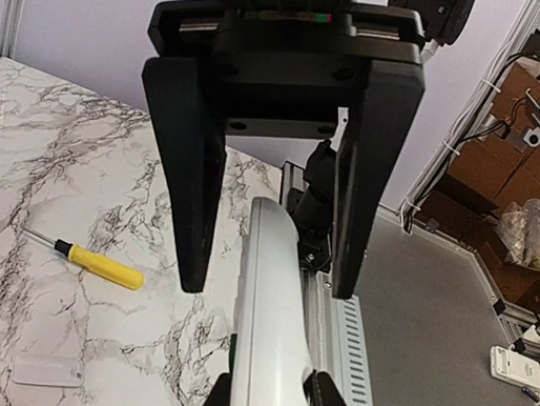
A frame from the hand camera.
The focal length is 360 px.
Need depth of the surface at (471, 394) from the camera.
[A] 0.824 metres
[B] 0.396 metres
[B] 0.396 metres
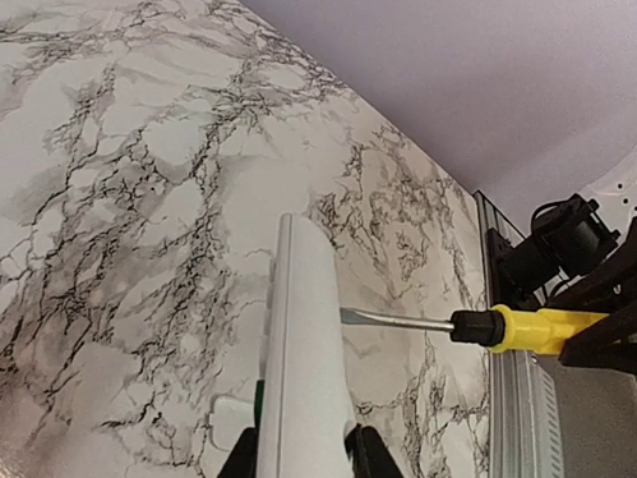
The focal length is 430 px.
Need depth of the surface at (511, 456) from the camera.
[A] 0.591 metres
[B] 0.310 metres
[B] 0.310 metres
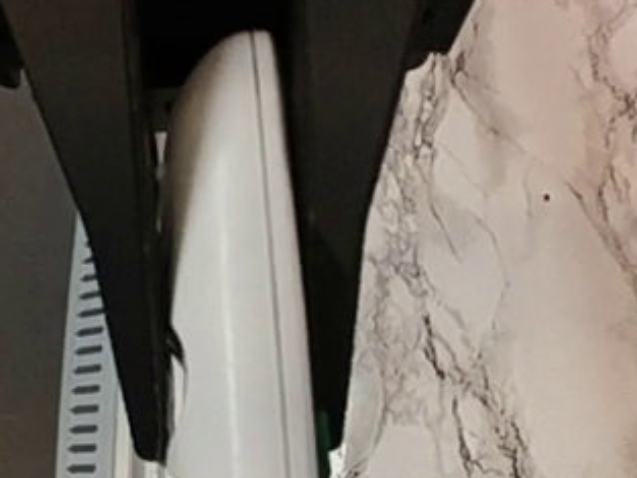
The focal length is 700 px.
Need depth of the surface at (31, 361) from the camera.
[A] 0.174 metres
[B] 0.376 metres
[B] 0.376 metres
